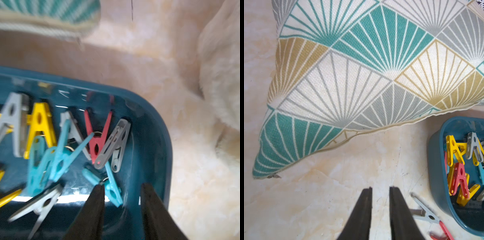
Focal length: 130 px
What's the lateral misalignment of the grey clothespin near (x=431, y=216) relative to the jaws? 8.9 centimeters to the right
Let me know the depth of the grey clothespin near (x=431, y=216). about 22.8 centimeters
